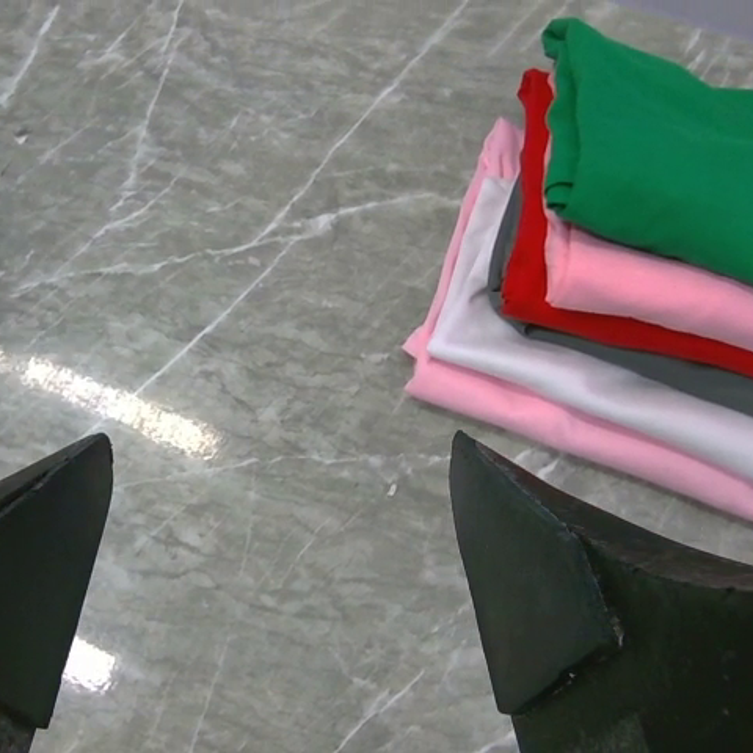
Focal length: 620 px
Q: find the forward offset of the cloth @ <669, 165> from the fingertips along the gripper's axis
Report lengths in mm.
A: 168
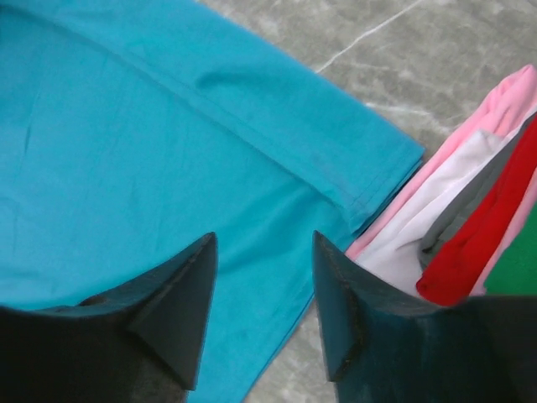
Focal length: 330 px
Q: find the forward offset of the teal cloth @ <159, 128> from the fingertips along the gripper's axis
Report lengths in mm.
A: 138
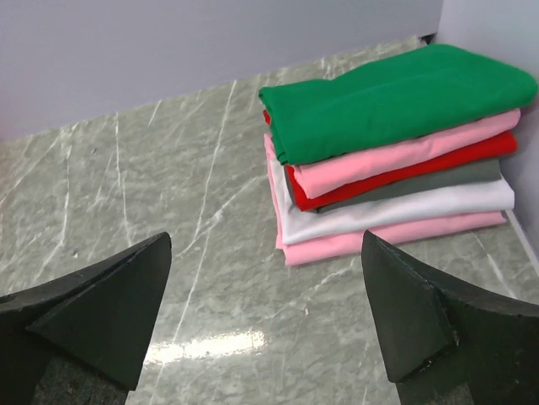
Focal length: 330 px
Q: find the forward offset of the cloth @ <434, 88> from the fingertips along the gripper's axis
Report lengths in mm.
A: 243
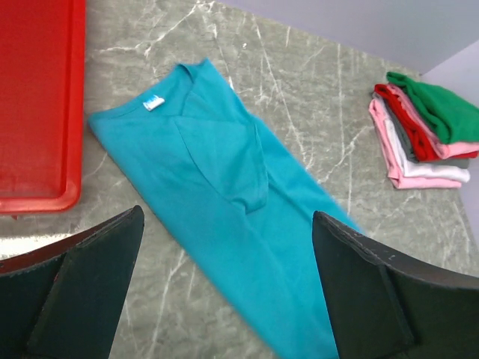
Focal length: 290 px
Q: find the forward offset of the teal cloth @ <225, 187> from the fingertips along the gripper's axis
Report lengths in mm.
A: 185
